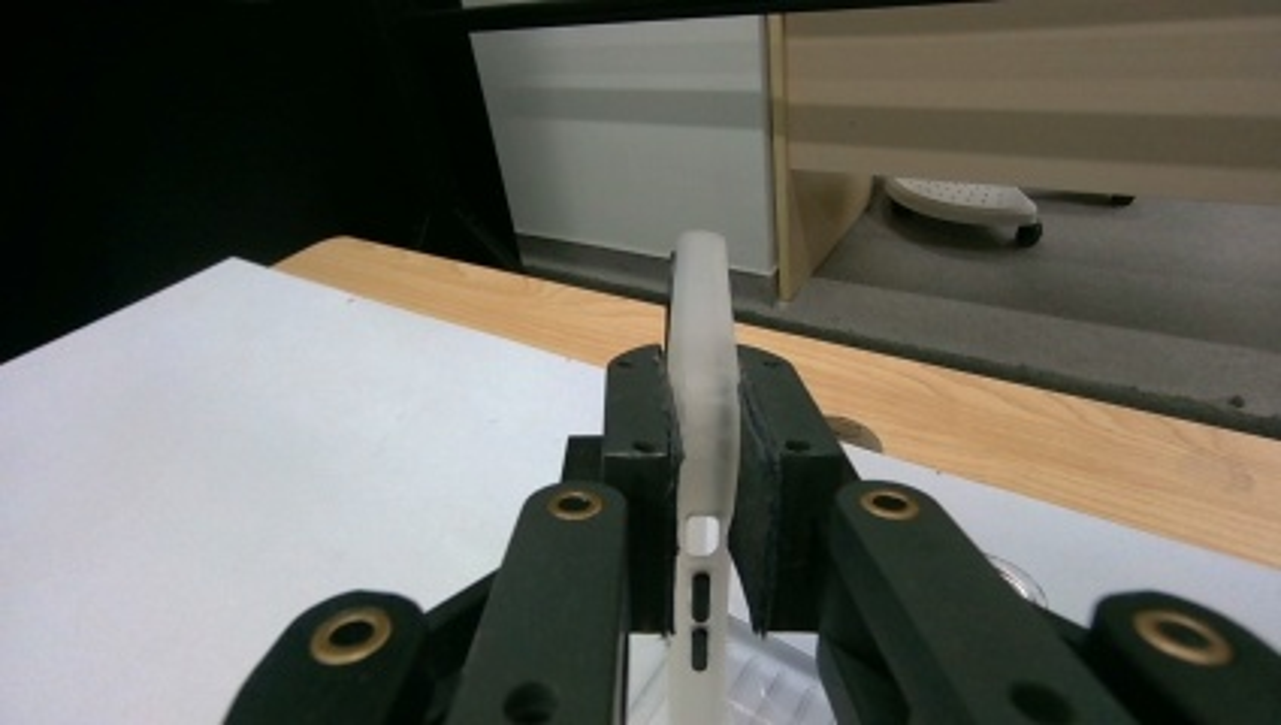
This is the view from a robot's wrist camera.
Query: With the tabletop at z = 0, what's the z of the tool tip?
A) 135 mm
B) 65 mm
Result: A
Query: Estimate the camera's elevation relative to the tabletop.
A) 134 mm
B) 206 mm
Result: B
